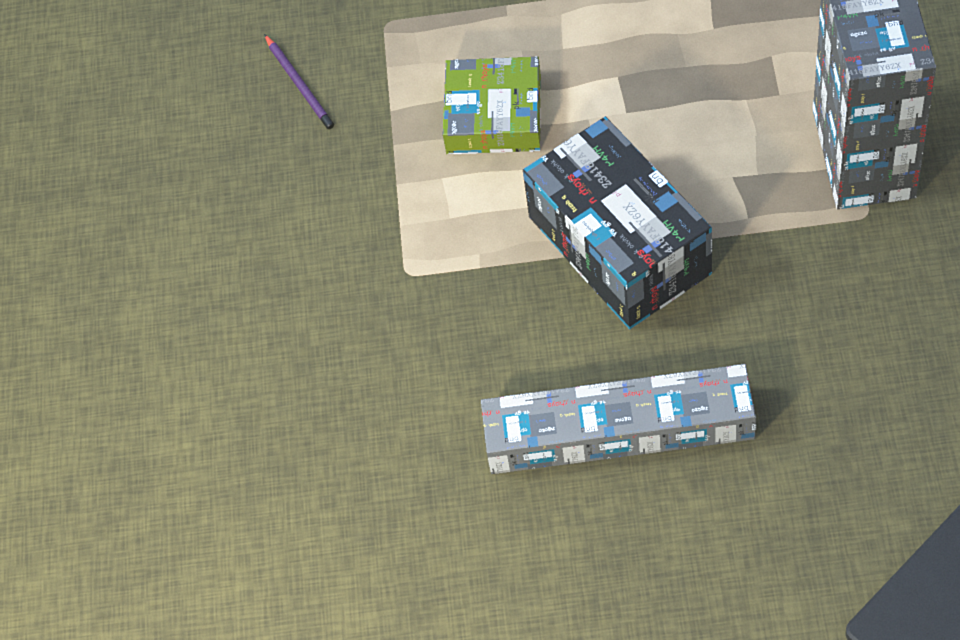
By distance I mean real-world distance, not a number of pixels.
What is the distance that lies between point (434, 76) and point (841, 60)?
1.214 feet

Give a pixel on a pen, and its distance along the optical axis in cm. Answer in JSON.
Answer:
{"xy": [300, 83], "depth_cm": 170.6}

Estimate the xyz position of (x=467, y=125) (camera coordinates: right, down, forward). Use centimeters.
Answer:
(-1.0, -15.3, 164.3)

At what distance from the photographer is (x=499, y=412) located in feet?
4.93

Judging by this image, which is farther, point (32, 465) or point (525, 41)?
point (525, 41)

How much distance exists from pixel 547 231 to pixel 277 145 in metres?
0.24

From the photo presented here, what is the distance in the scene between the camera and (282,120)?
169.8 centimetres

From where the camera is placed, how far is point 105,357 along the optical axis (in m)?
1.60

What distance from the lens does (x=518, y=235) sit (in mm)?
1620

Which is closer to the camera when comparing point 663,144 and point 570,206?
point 570,206

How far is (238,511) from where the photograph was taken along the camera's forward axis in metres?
1.52

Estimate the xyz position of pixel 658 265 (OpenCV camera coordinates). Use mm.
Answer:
(130, -40, 1520)

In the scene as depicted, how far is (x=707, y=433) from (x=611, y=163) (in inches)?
8.66

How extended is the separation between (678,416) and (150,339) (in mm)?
416

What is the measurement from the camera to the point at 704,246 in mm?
1544

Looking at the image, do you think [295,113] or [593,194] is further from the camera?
[295,113]

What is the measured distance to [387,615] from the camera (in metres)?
1.47

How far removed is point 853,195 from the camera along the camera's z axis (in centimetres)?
158.9
